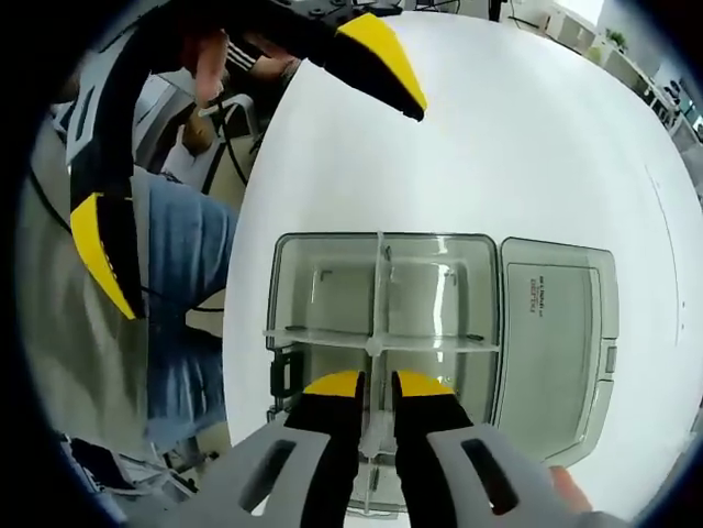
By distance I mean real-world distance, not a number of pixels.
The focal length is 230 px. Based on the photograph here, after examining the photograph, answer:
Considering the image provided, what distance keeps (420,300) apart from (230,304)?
0.153 m

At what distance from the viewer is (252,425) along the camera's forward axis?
0.143 metres

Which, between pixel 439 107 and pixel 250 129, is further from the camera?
pixel 250 129

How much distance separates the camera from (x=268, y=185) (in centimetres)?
19.0

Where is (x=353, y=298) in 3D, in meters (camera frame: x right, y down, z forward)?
(-0.011, 0.021, 0.155)

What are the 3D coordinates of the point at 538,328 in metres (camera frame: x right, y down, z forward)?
(0.105, 0.038, 0.111)

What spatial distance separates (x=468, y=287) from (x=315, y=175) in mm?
150

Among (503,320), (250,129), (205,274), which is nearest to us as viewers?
(503,320)

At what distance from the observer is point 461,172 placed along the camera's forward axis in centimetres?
16.5

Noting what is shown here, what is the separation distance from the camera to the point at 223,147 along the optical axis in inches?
45.04

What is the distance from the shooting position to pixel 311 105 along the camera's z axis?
0.690 ft

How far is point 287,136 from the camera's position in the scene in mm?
202

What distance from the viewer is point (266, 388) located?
14.9 centimetres

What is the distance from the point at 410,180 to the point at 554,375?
180mm

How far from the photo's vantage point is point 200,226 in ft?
0.876

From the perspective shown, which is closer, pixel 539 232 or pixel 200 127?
pixel 539 232

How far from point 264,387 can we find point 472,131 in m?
0.284

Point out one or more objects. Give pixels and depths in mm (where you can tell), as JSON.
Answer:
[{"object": "white table", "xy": [516, 132], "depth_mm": 167}, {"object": "clear divider", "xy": [379, 330]}, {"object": "open transparent box", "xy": [330, 251]}]
